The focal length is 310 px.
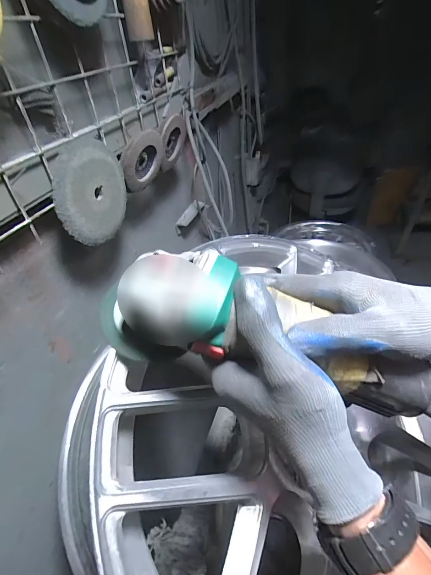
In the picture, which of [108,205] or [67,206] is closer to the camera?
[67,206]

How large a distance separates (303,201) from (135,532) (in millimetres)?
1901

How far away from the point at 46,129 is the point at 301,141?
5.018 ft

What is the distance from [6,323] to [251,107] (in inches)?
40.71

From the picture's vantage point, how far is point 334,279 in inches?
9.68

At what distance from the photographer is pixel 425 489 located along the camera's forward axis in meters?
0.443

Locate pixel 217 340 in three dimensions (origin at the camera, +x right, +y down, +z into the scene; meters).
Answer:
(0.001, 0.038, 0.229)

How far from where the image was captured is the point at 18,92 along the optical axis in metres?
0.301

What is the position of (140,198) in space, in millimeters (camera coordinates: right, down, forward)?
(-143, -169, 598)

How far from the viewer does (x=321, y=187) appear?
186.3 cm

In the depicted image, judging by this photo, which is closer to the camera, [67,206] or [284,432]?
[284,432]

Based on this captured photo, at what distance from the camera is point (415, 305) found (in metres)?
0.218

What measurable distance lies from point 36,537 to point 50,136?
1.750 ft

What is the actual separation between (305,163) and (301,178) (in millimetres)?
96

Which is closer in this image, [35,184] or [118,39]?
[35,184]

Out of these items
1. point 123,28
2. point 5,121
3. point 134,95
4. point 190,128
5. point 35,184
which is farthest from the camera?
point 190,128

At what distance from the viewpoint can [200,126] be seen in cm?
66.6

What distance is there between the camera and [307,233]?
1.546 metres

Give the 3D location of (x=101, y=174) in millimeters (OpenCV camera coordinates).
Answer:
(-148, -146, 407)

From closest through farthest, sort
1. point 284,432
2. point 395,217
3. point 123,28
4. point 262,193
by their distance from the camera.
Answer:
point 284,432 < point 123,28 < point 262,193 < point 395,217

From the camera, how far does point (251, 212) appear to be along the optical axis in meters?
1.445

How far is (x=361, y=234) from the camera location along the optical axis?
1437 mm

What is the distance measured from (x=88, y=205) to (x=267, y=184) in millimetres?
1309
